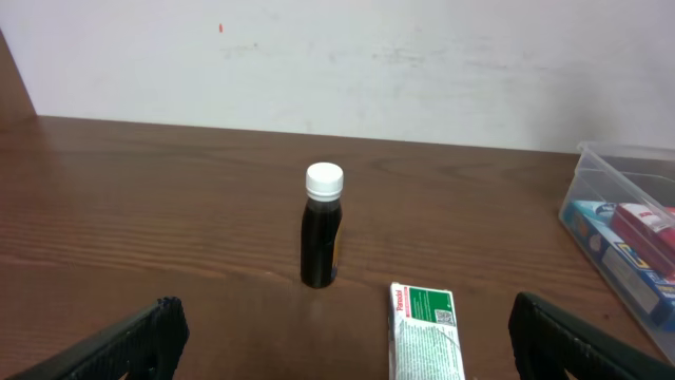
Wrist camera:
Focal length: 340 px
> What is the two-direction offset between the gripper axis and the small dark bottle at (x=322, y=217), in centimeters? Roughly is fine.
1 to the left, 7 down
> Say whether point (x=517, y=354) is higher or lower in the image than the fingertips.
lower
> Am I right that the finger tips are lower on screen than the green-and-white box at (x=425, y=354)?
no
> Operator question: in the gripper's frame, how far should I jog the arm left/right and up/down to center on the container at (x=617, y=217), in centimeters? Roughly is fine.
28 to the right, 10 down
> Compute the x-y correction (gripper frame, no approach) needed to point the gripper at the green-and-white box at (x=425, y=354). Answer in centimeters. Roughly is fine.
6 to the right, 13 down
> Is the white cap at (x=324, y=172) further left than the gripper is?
yes
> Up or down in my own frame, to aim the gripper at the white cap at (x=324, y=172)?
down
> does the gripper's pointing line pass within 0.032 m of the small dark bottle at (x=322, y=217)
no
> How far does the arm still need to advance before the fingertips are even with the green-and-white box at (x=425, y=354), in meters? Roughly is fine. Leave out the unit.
0.09
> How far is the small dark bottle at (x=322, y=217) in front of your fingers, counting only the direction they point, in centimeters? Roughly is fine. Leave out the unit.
17
